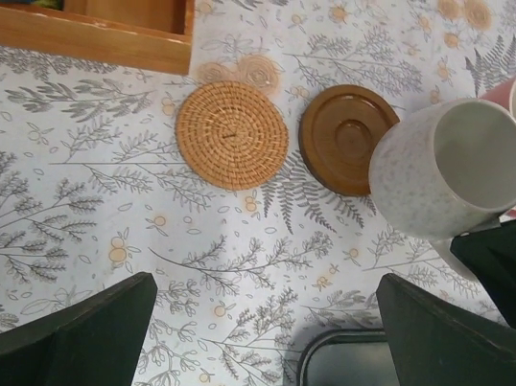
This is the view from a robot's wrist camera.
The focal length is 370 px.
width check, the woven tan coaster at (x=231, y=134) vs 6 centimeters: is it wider yes
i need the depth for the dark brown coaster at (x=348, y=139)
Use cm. 35.7 centimeters
